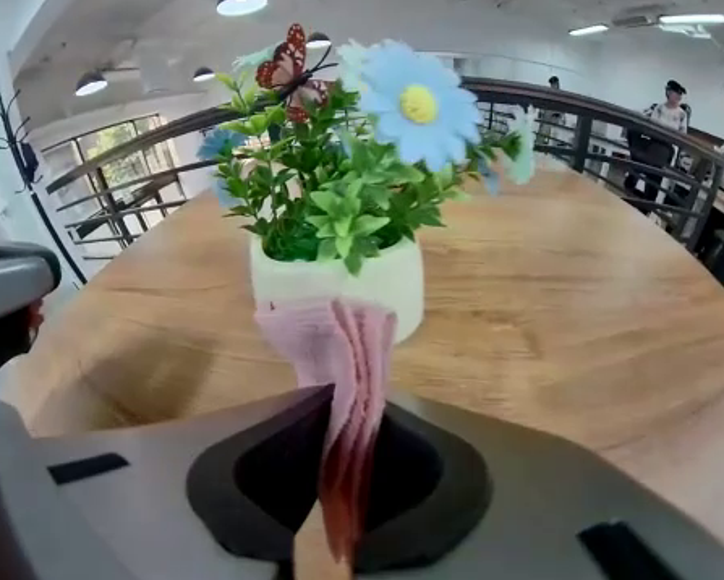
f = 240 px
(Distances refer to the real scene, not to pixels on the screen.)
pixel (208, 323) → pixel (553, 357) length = 27.9 cm
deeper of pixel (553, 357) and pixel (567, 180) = Pixel (567, 180)
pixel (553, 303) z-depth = 19.4 cm
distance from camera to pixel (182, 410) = 13.5 cm
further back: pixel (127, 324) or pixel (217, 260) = Pixel (217, 260)
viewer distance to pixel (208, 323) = 19.4 cm
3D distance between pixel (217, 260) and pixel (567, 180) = 72.2 cm
